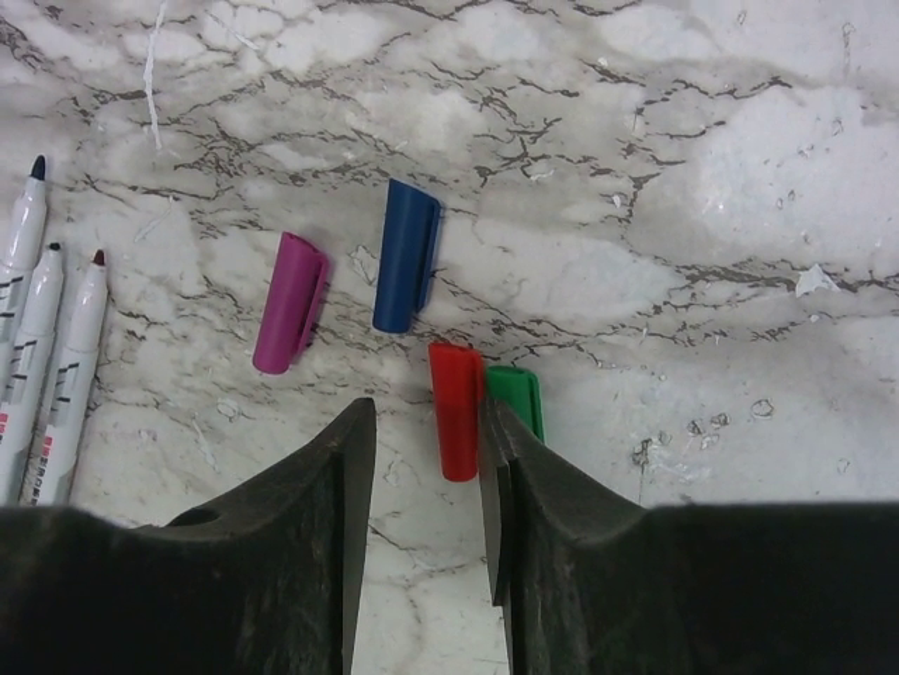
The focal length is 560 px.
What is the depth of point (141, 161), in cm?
16.6
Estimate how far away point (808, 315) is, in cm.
14.8
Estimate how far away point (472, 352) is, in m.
0.16
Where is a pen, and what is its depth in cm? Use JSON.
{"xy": [20, 401], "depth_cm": 18.4}
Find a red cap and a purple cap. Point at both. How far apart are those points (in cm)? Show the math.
Red cap: pixel (457, 369), depth ~ 15.7 cm
Purple cap: pixel (301, 266), depth ~ 15.6 cm
Offset in the image plane ~ 5.3 cm
Depth offset = 15.7 - 15.6 = 0.1 cm
Straight-line distance = sqrt(offset in the image plane**2 + depth offset**2) = sqrt(5.3**2 + 0.1**2) = 5.3 cm
